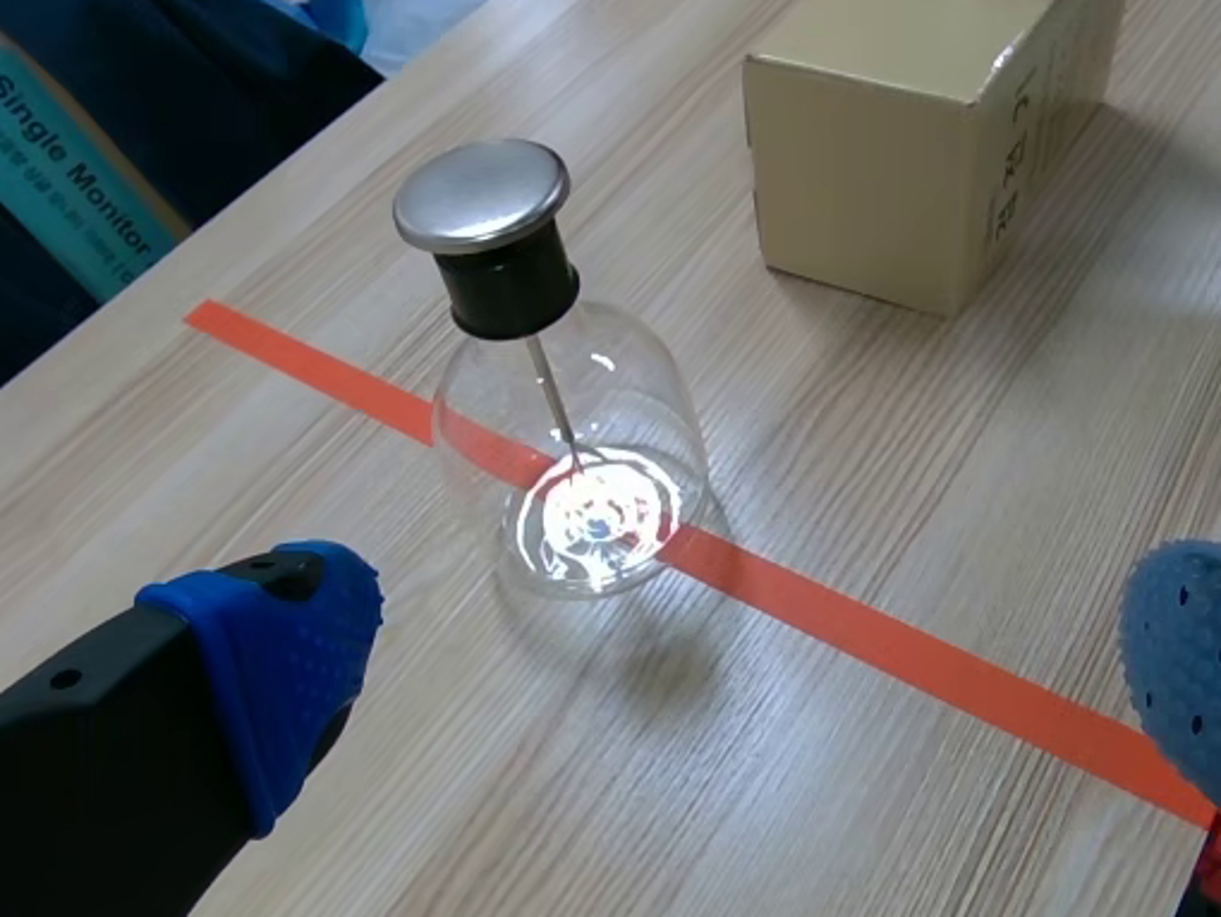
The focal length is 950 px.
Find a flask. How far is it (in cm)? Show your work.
Pixel: (566, 429)
Edges: (451, 153), (625, 588)
Size in the image = sqrt((625 - 451)**2 + (588 - 153)**2) = 469 px
Actual size ~ 16.1 cm
Distance from the camera = focal length * actual size / size in the image = 950 * 16.1 / 469 = 32.6 cm
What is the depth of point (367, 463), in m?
0.423
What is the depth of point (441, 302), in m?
0.478
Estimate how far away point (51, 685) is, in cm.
7.5
